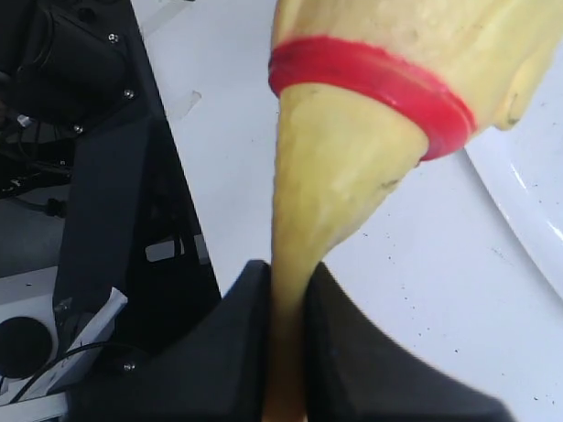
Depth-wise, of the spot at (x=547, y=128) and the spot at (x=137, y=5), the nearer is the spot at (x=547, y=128).
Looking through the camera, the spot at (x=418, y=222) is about 32.7cm away.
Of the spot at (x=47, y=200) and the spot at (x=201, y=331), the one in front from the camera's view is the spot at (x=201, y=331).
